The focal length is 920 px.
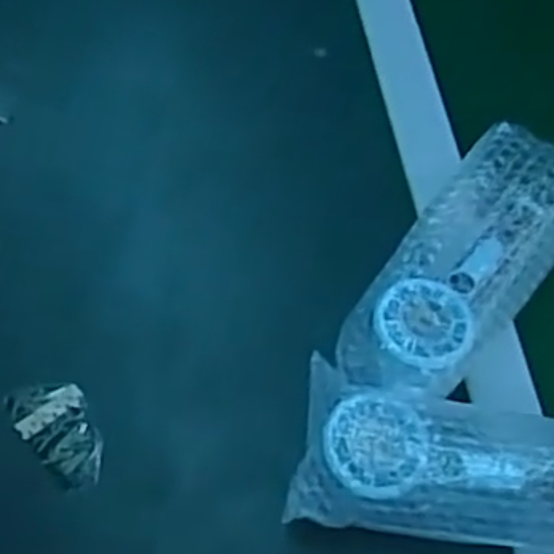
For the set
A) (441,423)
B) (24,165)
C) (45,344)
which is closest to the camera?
(441,423)

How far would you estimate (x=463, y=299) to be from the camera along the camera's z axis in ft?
1.78

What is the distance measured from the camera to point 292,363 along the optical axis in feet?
1.90

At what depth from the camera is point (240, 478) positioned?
0.55 meters

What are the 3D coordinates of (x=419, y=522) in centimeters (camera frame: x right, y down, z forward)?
(7.4, 12.9, 49.0)

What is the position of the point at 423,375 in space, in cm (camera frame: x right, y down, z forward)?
(7.9, 5.4, 50.4)

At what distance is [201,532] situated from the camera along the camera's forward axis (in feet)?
1.78

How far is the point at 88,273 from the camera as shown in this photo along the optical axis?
0.64m

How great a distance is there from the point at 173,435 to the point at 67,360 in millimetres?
92

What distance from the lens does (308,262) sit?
60.8 cm

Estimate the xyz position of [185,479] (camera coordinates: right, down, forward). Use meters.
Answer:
(-0.055, 0.121, 0.554)

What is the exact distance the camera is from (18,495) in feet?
1.82

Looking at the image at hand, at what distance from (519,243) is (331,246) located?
118 millimetres

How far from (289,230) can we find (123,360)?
0.14 m

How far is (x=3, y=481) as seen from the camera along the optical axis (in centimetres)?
55.8

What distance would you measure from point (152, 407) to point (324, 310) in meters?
0.12

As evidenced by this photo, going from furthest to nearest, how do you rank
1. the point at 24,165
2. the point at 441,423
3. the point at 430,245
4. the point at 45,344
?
the point at 24,165 → the point at 45,344 → the point at 430,245 → the point at 441,423

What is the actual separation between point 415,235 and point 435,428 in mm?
126

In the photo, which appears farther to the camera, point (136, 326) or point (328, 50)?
point (328, 50)

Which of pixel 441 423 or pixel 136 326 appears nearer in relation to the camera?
pixel 441 423

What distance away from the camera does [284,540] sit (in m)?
0.53

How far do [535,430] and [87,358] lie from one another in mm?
287
